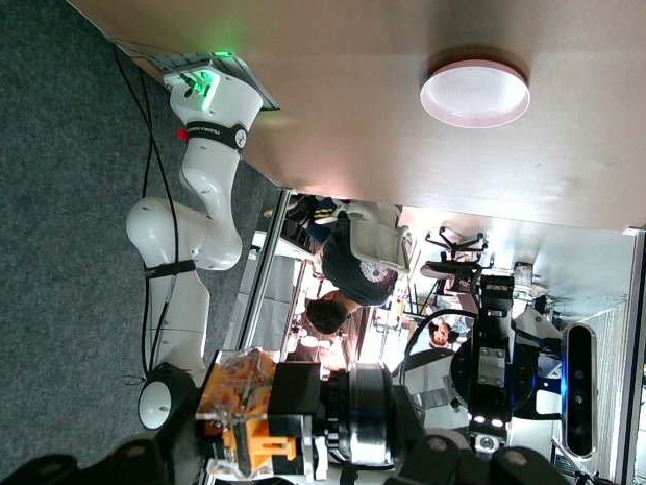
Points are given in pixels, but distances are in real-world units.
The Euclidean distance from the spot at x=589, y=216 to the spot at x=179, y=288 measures 112.3 cm.
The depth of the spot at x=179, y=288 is 62.4 cm.
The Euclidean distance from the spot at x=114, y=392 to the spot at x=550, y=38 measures 117.1 cm.
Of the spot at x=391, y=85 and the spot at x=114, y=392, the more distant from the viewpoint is the spot at x=114, y=392.
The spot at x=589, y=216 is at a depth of 114.4 cm.
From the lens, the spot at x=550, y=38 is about 56.3 cm away.
